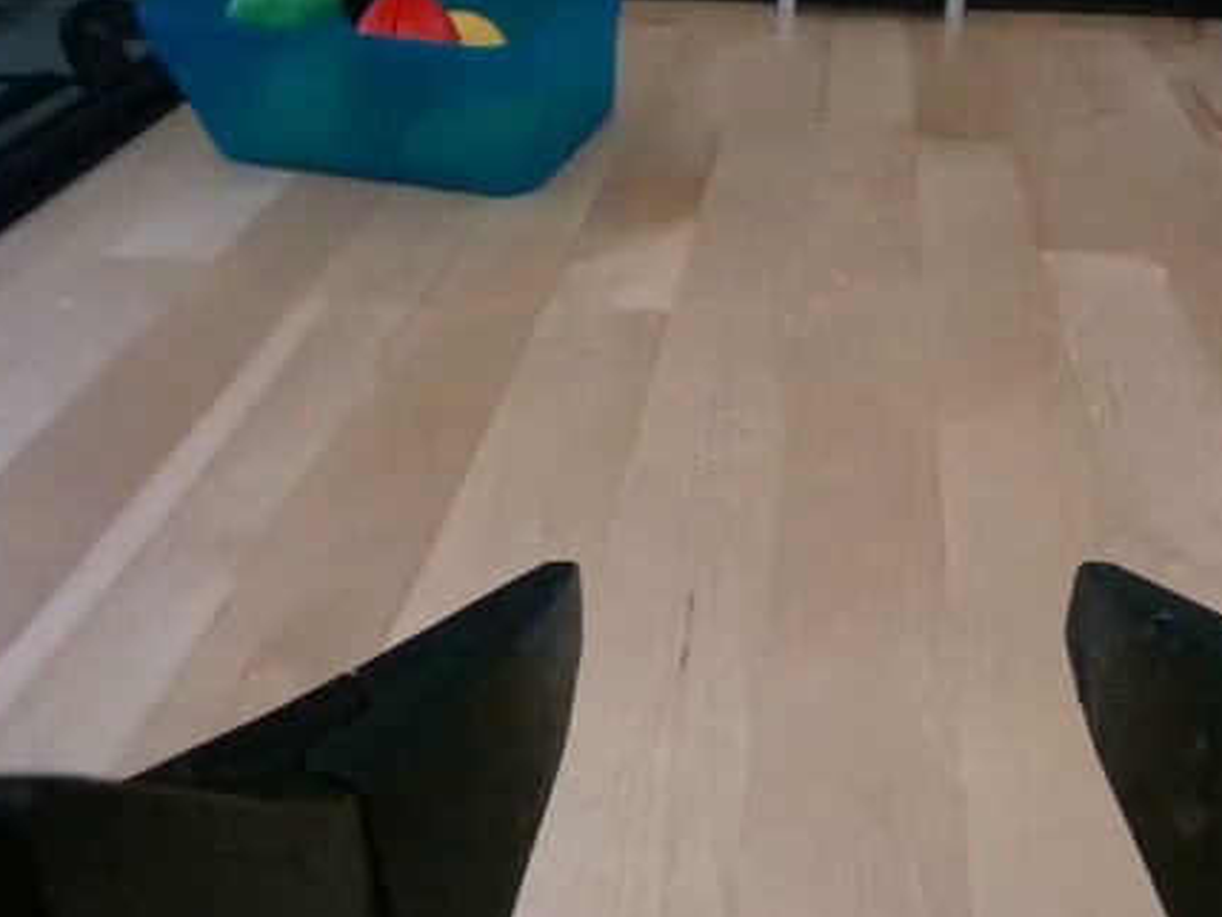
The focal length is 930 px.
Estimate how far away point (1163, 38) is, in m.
0.55
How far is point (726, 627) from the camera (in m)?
0.23
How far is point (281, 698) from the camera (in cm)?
21.6
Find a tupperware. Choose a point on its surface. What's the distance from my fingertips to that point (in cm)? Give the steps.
Where the fingertips would meet: pixel (833, 611), depth ~ 11.0 cm
Tupperware: pixel (384, 69), depth ~ 36.9 cm
Forward = object depth - fingertip depth = 36.9 - 11.0 = 25.9 cm
Right of the fingertips ~ -15.6 cm
Down from the fingertips ~ -17.1 cm
Total distance = sqrt(forward**2 + right**2 + down**2) = sqrt(25.9**2 + (-15.6)**2 + (-17.1)**2) = 34.7 cm
